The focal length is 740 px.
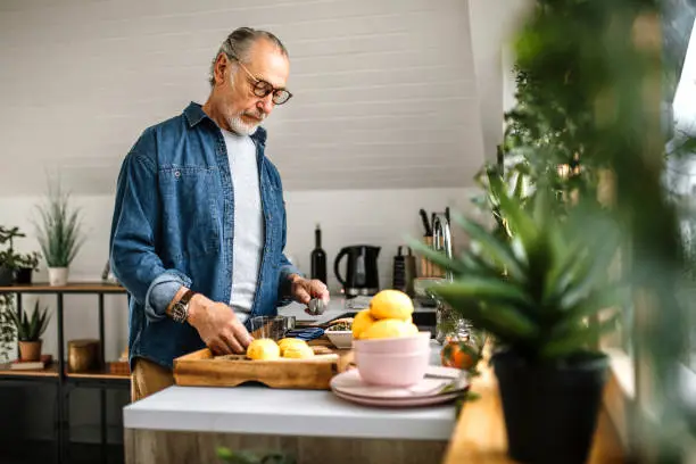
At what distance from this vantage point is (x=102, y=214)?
510 centimetres

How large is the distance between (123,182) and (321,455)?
3.77 ft

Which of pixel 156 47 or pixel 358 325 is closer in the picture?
pixel 358 325

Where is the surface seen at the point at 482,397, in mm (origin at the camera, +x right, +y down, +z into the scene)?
(231, 283, 1267)

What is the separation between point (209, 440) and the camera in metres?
1.33

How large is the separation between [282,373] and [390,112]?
2.92 meters

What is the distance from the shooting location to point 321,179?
4.74 meters

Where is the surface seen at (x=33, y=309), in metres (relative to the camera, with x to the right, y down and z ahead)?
(-2.23, 0.55, 5.24)

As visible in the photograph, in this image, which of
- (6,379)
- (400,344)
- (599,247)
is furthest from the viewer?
(6,379)

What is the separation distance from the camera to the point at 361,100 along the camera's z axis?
4.19 metres

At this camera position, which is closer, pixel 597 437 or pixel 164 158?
pixel 597 437

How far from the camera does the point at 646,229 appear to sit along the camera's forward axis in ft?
1.49

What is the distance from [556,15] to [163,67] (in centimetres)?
387

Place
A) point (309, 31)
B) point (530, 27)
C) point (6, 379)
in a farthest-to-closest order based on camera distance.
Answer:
1. point (6, 379)
2. point (309, 31)
3. point (530, 27)

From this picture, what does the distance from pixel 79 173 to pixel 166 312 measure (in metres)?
3.36

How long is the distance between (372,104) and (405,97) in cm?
20

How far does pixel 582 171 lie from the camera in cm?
125

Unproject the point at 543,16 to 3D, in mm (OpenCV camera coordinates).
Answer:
(159, -175, 602)

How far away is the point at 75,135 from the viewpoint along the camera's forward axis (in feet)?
15.4

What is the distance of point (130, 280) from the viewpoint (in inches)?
78.3

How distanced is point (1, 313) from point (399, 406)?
14.3ft

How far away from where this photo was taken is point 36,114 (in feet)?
15.1
